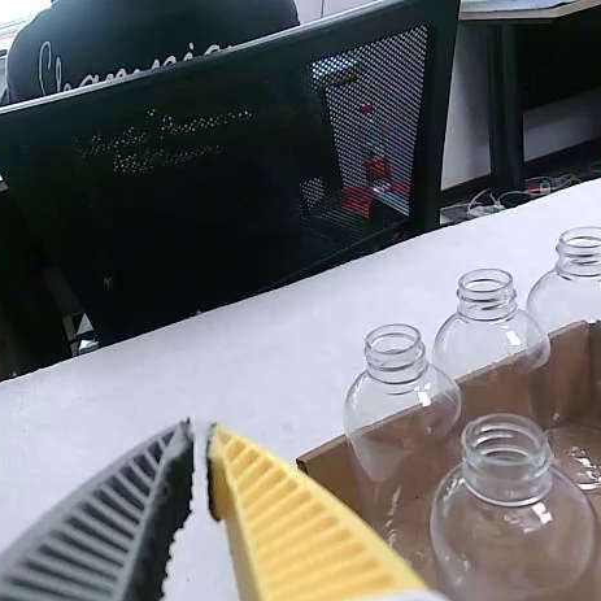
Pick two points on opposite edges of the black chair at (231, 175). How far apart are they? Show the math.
Actual size ≈ 49.8 cm
Endpoints: (36, 230), (445, 116)
Apparent size = √((445 − 36)² + (230 − 116)²) = 425 px
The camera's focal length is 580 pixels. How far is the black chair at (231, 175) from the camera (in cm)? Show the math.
Depth = focal length × actual size / apparent size = 580 × 49.8 / 425 = 68.0 cm
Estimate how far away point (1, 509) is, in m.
0.373
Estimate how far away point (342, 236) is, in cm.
76.7
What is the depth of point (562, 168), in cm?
253.1
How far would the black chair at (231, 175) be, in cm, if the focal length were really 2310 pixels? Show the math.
Depth = focal length × actual size / apparent size = 2310 × 49.8 / 425 = 270.7 cm
